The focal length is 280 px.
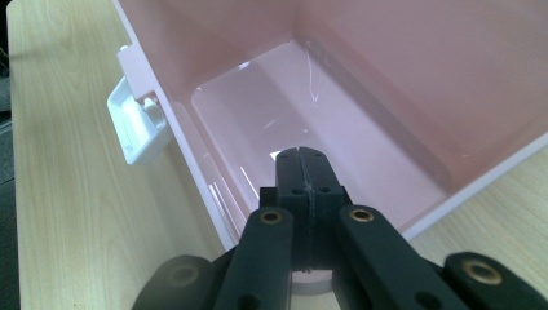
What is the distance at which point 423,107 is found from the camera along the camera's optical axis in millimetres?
219

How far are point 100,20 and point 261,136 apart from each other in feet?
0.93

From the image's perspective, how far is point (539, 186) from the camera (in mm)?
200

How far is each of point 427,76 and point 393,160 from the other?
0.07 m

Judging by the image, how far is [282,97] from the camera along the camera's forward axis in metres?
0.26

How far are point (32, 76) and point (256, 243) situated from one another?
0.39m

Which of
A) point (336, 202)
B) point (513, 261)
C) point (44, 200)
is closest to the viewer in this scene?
point (336, 202)

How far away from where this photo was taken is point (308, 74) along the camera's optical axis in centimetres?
26.5

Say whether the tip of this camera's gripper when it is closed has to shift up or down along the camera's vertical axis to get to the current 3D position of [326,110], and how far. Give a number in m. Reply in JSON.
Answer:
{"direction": "up", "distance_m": 0.045}

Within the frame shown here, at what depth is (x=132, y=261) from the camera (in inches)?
8.14

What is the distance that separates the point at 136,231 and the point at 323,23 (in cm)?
24.7

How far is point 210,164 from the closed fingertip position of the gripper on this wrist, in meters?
0.13

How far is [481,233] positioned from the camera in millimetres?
190

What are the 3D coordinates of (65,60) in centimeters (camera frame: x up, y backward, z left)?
(11.0, -32.4, 24.2)

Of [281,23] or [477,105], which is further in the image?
[281,23]

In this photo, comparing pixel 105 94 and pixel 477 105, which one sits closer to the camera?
pixel 477 105

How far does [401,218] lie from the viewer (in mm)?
199

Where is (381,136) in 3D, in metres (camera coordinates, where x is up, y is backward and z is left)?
(0.015, -0.229, -0.089)

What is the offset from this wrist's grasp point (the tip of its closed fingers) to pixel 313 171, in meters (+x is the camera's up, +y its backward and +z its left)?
(0.001, 0.019, -0.004)

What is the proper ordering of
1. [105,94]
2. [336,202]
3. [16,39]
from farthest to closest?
[16,39] > [105,94] > [336,202]

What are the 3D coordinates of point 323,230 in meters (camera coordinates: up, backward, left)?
(-0.022, -0.080, -0.014)

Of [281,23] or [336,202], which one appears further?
[281,23]

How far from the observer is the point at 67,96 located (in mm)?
295

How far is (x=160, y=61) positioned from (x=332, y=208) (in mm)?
208

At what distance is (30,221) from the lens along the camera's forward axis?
23.1 centimetres

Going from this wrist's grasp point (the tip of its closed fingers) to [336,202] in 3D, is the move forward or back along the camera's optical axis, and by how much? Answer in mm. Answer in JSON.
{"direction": "back", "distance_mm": 32}

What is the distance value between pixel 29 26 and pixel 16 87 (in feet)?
0.36
